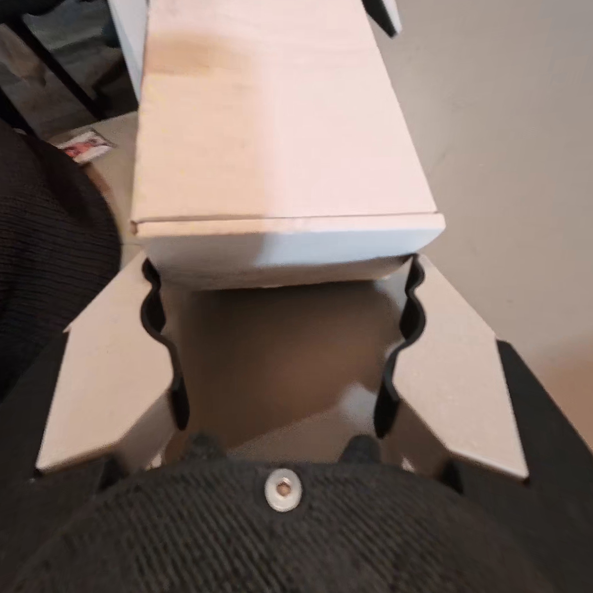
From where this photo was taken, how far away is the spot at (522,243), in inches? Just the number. 6.2
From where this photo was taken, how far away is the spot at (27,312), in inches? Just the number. 8.7
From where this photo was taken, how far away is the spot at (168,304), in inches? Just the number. 6.9
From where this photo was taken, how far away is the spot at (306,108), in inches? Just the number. 4.7
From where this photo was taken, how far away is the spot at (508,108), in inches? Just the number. 7.1
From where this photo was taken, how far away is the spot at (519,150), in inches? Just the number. 6.7
